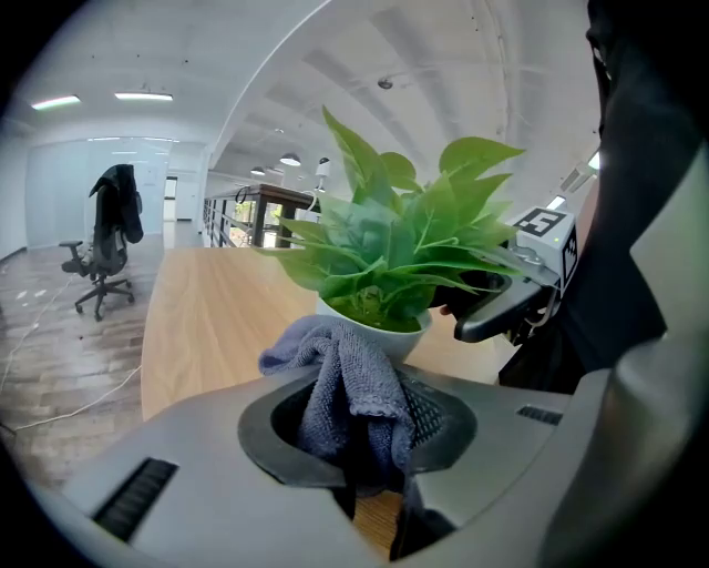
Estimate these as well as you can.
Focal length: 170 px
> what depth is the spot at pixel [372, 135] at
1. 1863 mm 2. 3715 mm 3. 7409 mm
2
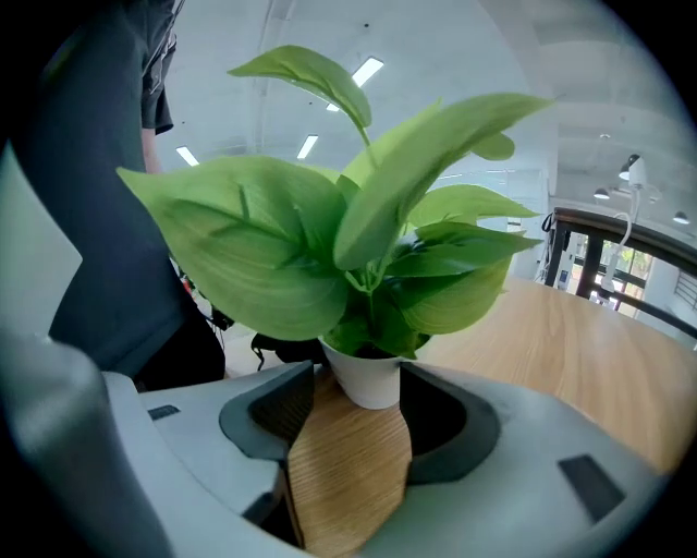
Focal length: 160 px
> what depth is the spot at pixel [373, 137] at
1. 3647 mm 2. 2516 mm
1
